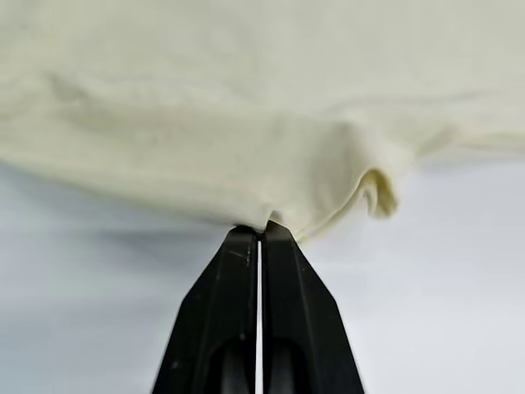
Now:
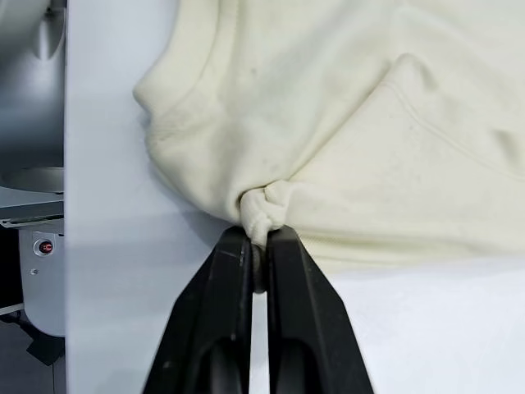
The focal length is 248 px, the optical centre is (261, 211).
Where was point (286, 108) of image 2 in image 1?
out of view
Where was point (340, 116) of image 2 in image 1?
out of view
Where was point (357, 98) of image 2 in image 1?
out of view
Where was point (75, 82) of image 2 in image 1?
out of view
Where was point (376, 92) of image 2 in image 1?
out of view
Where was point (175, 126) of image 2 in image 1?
out of view
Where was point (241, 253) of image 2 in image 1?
on the gripper
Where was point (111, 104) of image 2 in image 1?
out of view
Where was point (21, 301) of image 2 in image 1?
out of view
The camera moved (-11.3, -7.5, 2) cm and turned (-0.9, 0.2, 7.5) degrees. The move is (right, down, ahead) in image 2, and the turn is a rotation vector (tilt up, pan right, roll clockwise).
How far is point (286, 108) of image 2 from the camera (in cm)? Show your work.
In image 1: out of view, so can't triangulate
Estimated depth ≈ 9.8 cm
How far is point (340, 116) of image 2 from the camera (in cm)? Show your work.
In image 1: out of view, so can't triangulate
Estimated depth ≈ 10.8 cm
